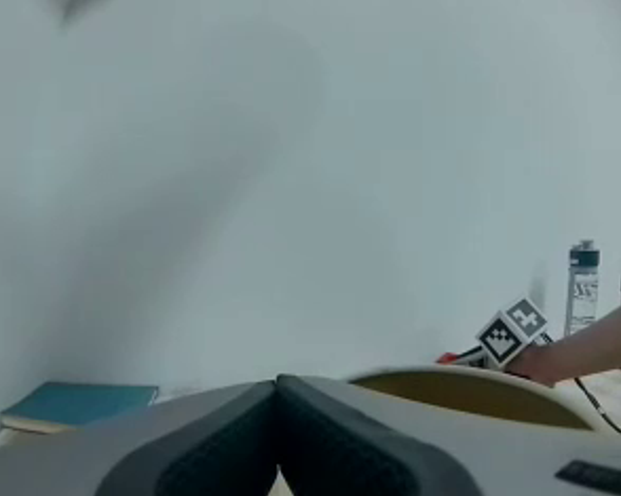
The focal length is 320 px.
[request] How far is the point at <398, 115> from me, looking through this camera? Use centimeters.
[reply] Roughly 63.0 centimeters
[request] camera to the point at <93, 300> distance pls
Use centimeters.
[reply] Roughly 49.6 centimeters
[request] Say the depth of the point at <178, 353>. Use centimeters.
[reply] Roughly 53.7 centimeters
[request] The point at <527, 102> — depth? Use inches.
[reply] Roughly 28.9 inches
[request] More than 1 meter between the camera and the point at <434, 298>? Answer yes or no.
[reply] No
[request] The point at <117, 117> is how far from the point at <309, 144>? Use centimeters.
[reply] Roughly 36.5 centimeters
